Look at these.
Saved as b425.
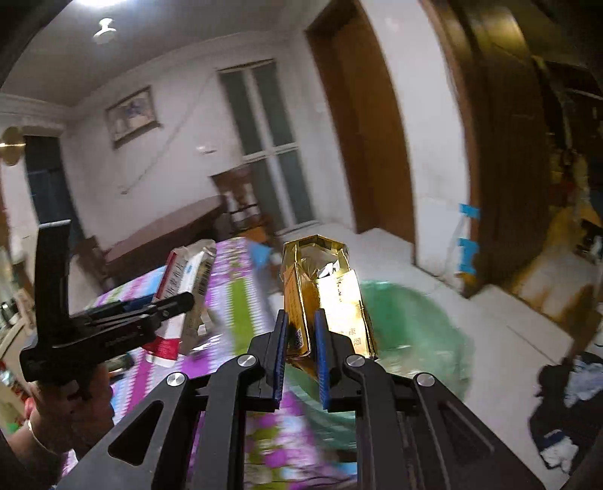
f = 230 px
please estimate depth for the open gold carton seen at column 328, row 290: around 0.15 m
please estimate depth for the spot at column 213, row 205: around 1.60 m
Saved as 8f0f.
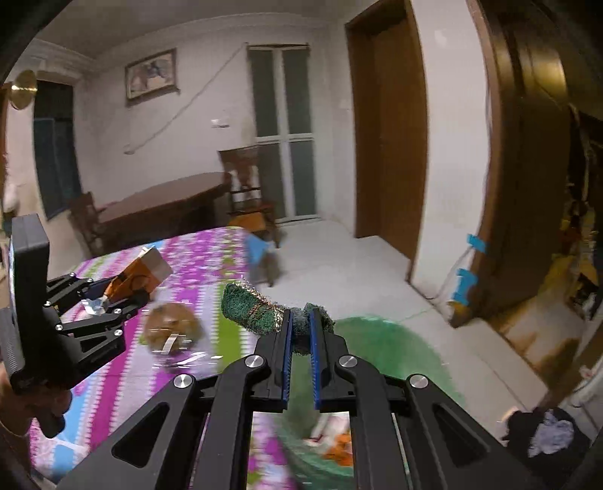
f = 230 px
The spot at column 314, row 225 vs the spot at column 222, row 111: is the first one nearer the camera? no
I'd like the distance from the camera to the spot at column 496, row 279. around 1.02 m
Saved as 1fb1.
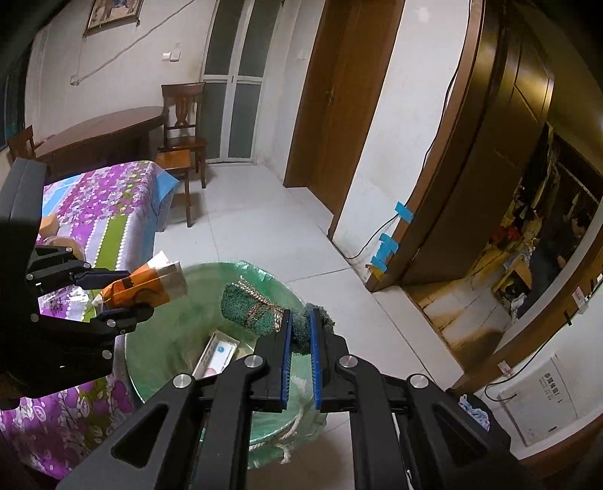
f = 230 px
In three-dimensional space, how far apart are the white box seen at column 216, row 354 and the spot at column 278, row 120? around 2.39 m
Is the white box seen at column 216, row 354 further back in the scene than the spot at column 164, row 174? no
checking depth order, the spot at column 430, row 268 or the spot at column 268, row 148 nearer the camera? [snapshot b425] the spot at column 430, row 268
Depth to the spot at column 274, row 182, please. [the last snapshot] around 2.24 m
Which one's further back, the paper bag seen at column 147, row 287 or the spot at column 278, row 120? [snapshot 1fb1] the spot at column 278, row 120
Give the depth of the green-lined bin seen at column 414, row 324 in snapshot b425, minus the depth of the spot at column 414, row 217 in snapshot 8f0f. -1.30 m
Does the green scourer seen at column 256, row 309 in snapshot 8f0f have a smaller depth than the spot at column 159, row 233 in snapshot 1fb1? yes
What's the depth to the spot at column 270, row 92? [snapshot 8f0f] around 1.99 m
